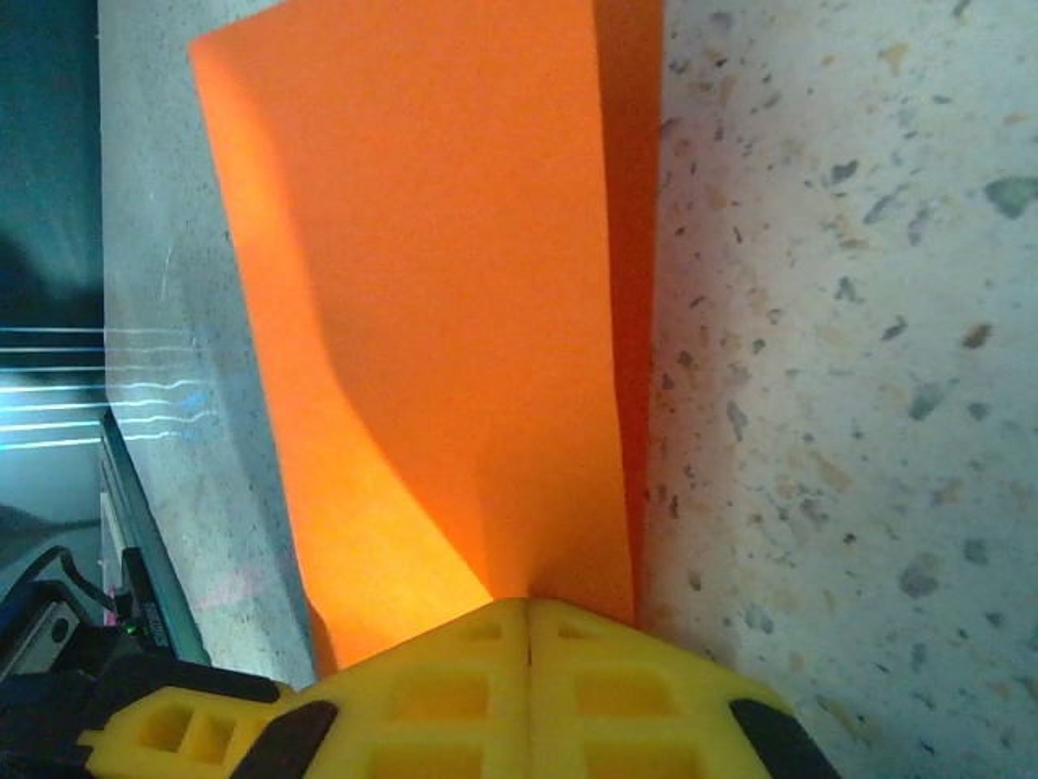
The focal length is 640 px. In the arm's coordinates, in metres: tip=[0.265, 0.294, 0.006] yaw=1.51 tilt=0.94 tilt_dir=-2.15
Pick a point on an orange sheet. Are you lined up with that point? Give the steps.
Orange sheet: at (441, 228)
Going straight down, the gripper lands at: (565, 619)
Gap right in the image ≈ -0.008 m
Gap up in the image ≈ 0.060 m
Image right, in the arm's axes = (cos(yaw), sin(yaw)) = (cos(1.51), sin(1.51)) = (0.061, 0.998)
Image up, in the arm's axes = (-sin(yaw), cos(yaw)) = (-0.998, 0.061)
Move = gap right · image right + gap up · image up = -0.008 · (0.061, 0.998) + 0.060 · (-0.998, 0.061) = (-0.060, -0.004) m
Target = tip + move = (0.265, 0.294) + (-0.060, -0.004) = (0.205, 0.290) m
Length of the move = √((-0.060)² + (-0.004)²) = 0.060 m
Lined up (within 0.02 m)? 0.060 ≥ 0.02, so no
